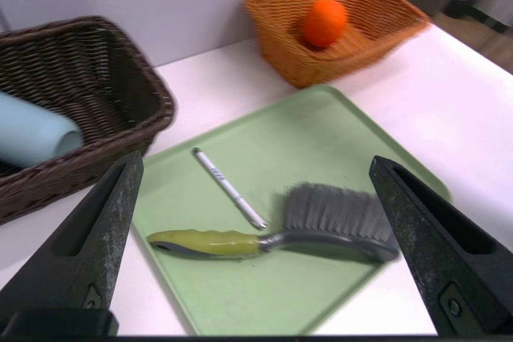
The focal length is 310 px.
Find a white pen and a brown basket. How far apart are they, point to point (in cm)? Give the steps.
White pen: pixel (254, 217), depth ~ 36.1 cm
Brown basket: pixel (68, 64), depth ~ 39.2 cm
Difference across the image ~ 30.5 cm
Depth difference = 39.2 - 36.1 = 3.1 cm
Straight-line distance = sqrt(difference across the image**2 + depth difference**2) = sqrt(30.5**2 + 3.1**2) = 30.7 cm
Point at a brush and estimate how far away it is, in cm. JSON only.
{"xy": [337, 217], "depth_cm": 33.7}
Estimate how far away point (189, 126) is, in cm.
43.9
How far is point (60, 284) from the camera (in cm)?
6.5
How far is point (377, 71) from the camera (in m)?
0.568
